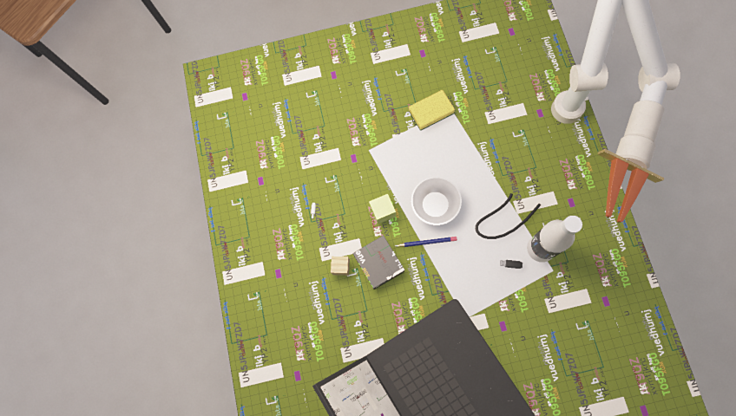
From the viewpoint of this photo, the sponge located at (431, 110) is 48.7 in away.
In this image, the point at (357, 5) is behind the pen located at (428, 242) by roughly 39.2 in.
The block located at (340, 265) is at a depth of 45.3 in.
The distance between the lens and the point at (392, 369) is 43.7 in.
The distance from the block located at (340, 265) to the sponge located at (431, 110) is 16.2 in.
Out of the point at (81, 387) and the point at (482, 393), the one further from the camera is the point at (81, 387).
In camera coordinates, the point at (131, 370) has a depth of 73.1 in.
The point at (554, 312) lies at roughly 44.5 in from the camera.
